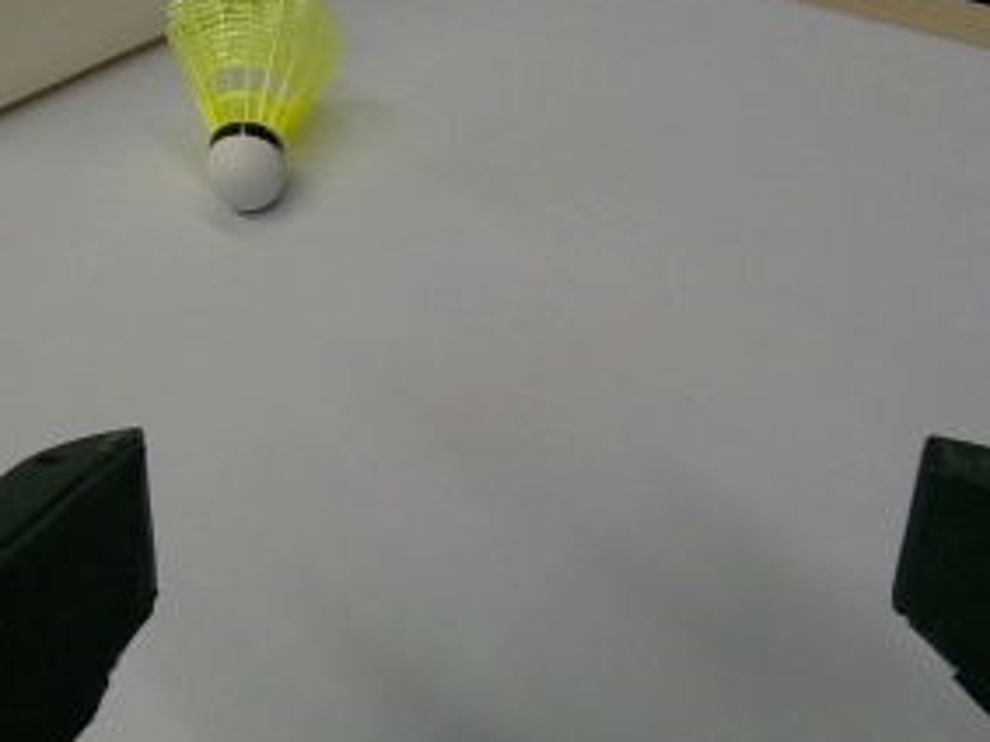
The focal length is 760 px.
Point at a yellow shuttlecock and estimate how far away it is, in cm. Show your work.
Pixel: (250, 33)
Opposite edges: (196, 104), (329, 61)
Size in pixels = √((329 − 196)² + (104 − 61)²) = 140 px
Real size ≈ 5.5 cm
Depth = focal length × real size ÷ size in pixels = 760 × 5.5 ÷ 140 = 29.9 cm
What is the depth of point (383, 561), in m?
0.183
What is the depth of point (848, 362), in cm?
21.2
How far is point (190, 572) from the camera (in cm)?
18.5
